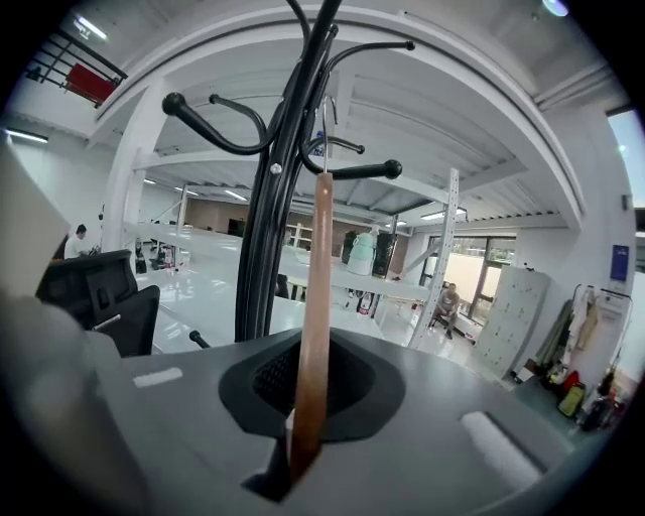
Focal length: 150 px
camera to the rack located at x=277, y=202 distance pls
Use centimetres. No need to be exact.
16
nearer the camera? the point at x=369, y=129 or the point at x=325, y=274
point at x=325, y=274
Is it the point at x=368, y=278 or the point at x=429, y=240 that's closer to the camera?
point at x=368, y=278
